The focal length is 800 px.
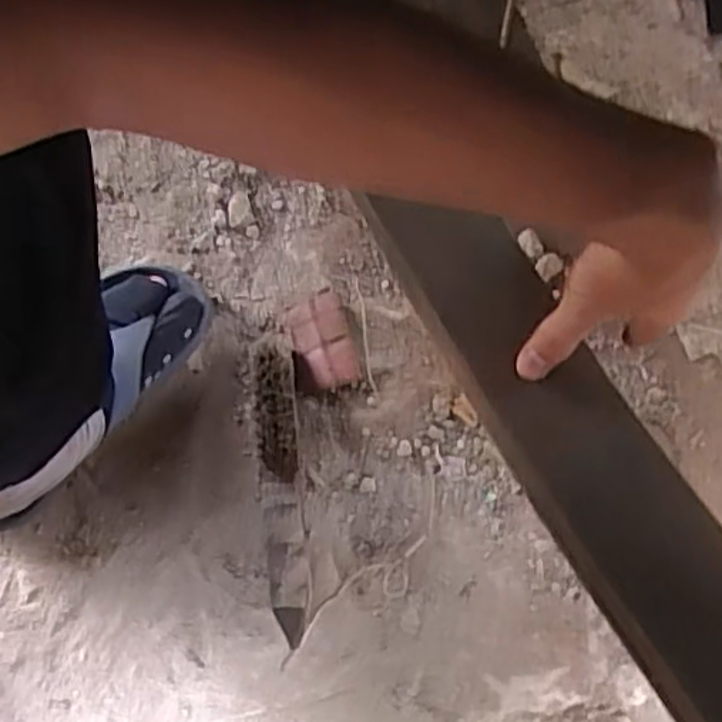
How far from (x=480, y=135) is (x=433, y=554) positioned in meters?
0.427

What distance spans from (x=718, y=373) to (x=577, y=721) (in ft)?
1.008

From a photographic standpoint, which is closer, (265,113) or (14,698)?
(265,113)

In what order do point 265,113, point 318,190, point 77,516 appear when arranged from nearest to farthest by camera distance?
1. point 265,113
2. point 77,516
3. point 318,190

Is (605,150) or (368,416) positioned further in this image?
(368,416)

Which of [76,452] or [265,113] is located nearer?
[265,113]

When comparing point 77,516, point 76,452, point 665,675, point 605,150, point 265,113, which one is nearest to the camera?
point 265,113

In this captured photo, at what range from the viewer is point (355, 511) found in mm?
648

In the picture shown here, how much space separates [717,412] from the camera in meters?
0.689

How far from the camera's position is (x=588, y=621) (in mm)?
616

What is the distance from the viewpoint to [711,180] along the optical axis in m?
0.305

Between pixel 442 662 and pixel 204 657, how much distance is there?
7.16 inches

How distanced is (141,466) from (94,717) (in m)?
0.192

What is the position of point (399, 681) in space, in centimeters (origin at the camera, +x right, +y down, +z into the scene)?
(2.9, 24.4, 61.5)

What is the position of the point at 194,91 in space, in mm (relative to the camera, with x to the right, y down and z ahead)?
(-47, -76, 220)

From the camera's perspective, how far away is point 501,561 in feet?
2.073

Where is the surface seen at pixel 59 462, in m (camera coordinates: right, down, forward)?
(-0.207, 0.069, 0.541)

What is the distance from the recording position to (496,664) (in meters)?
0.608

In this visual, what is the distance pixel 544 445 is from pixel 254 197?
1.284 feet

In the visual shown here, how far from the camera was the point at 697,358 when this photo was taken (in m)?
0.697

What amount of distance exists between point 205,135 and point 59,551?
49.4cm

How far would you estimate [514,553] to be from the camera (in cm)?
63.4

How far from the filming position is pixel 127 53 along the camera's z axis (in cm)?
21.2
